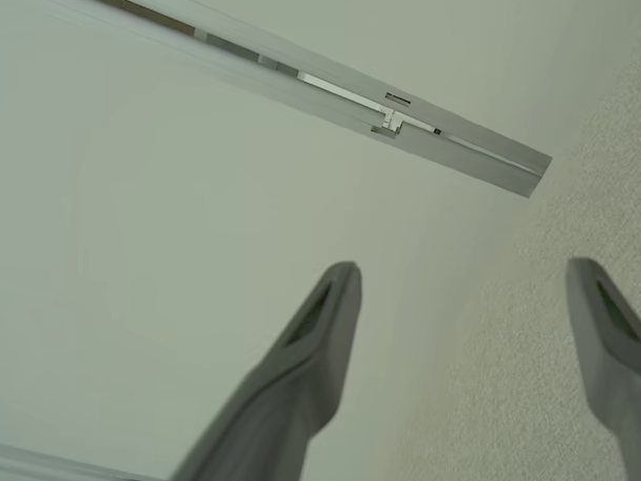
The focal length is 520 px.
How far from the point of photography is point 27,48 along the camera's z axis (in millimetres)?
776

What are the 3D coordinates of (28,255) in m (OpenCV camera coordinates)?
(-0.466, 0.023, 0.975)

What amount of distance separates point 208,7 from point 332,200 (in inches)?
11.91

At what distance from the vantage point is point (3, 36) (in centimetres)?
77.2

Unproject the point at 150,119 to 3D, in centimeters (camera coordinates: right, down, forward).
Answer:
(-23.0, -17.0, 79.6)

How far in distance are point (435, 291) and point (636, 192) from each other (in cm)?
62.1

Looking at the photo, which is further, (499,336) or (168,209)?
(168,209)

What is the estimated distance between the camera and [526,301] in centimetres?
35.6

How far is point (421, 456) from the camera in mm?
470

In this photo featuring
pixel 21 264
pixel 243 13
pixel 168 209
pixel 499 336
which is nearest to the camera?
pixel 499 336

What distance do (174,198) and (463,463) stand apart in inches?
24.73

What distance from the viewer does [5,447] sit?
129.4 cm

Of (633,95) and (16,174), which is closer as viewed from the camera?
(633,95)

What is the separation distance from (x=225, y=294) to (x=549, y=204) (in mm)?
674

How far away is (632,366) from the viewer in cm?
7.1

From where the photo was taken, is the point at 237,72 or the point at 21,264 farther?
the point at 21,264

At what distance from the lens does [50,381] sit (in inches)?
45.19

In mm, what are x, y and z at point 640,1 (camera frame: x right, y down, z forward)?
(390, -298, 562)

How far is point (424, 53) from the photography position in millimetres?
660

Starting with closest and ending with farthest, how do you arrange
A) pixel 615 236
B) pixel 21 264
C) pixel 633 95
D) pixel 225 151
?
1. pixel 615 236
2. pixel 633 95
3. pixel 225 151
4. pixel 21 264

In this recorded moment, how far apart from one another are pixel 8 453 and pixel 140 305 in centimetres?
58.6

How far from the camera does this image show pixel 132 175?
852mm

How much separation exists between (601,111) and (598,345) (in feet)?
1.10
